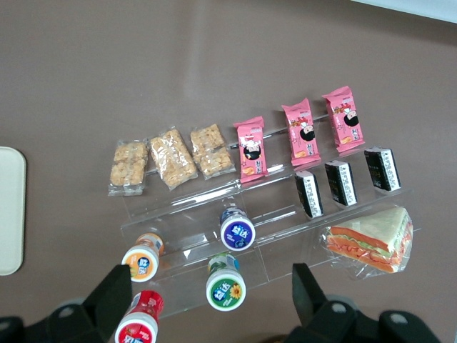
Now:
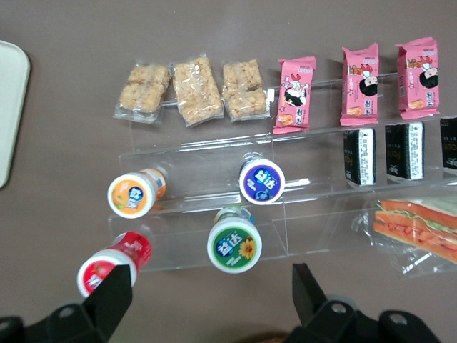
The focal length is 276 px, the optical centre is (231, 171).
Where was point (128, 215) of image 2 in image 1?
[141, 279]
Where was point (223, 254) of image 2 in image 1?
[219, 298]
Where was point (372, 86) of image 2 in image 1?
[310, 132]
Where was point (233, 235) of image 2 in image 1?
[224, 284]
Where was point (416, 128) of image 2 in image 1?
[344, 168]
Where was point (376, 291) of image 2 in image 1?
[348, 285]
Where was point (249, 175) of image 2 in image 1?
[227, 231]
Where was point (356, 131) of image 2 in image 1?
[301, 178]
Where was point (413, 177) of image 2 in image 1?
[349, 204]
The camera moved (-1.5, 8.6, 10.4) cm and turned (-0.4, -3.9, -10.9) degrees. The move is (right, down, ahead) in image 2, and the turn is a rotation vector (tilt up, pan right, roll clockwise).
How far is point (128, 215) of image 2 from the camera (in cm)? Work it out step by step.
In image 1: (141, 279)
Lens distortion: small
With the camera's turn undone = (141, 279) rotated by (0.4, 3.9, 10.9) degrees = (143, 258)
Disparity in y = 258 - 215 = 43 px
Pixels from centre = 258 - 171 = 87 px
Depth = (focal length * move down - pixels from centre * move ahead) / disparity = (276 * 8.6 - 87 * 10.4) / 43 = (2373.6 - 904.8) / 43 = 1468.8 / 43 = 34.2 cm
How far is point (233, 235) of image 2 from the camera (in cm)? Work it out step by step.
In image 1: (224, 284)
Lens distortion: small
With the camera's turn undone = (224, 284) rotated by (0.4, 3.9, 10.9) degrees = (222, 280)
Disparity in y = 280 - 235 = 45 px
Pixels from centre = 280 - 171 = 109 px
Depth = (focal length * move down - pixels from centre * move ahead) / disparity = (276 * 8.6 - 109 * 10.4) / 45 = (2373.6 - 1133.6) / 45 = 1240 / 45 = 27.6 cm
